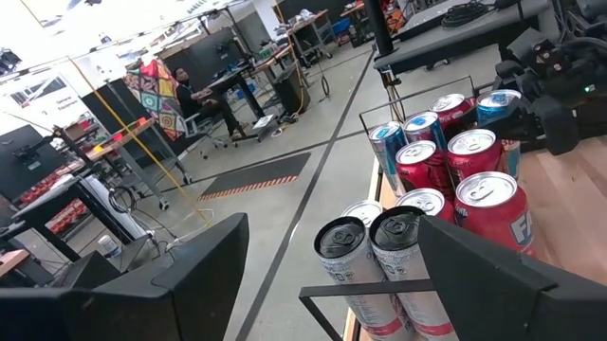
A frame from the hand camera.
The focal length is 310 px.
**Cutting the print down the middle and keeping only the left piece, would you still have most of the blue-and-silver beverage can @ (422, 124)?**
no

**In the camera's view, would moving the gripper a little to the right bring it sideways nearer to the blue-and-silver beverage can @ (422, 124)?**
yes

